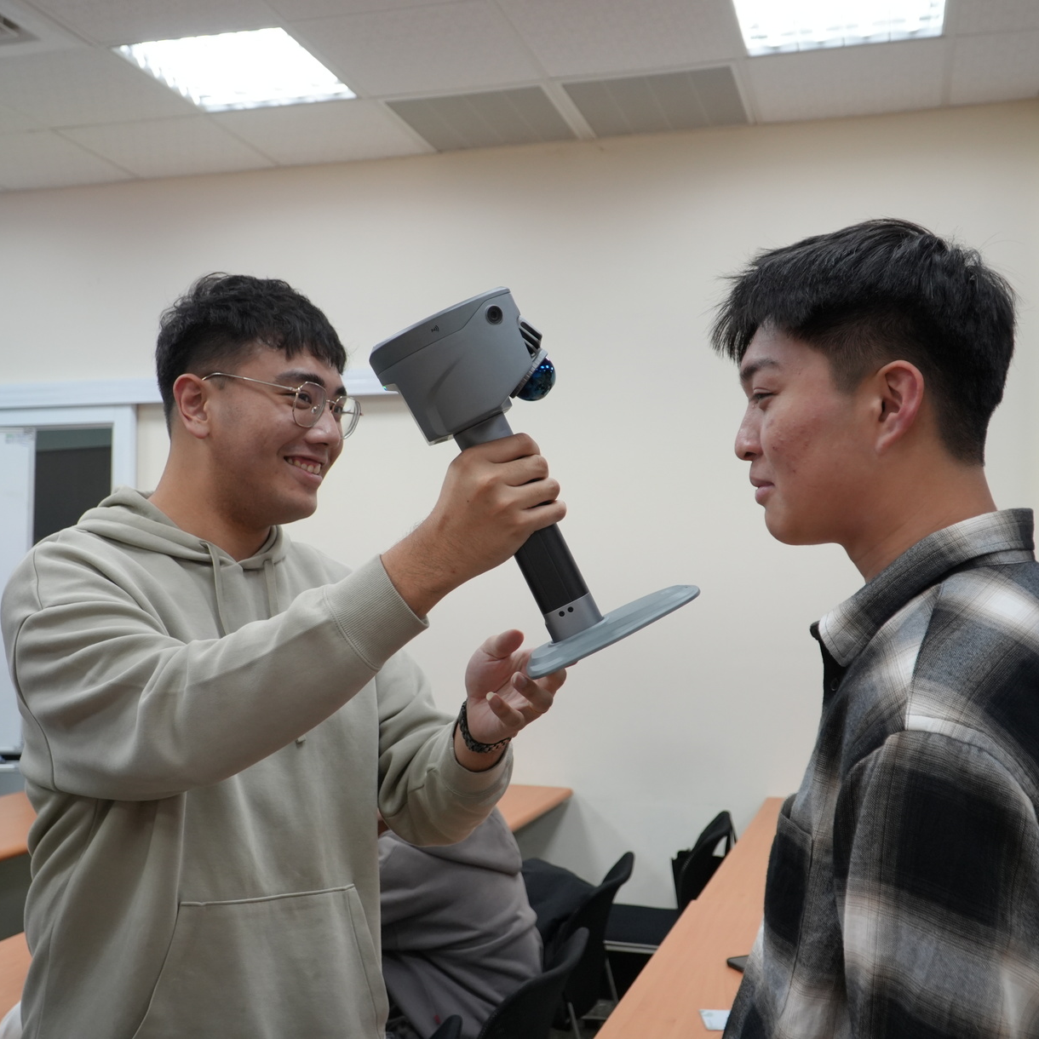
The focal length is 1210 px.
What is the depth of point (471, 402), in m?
0.988
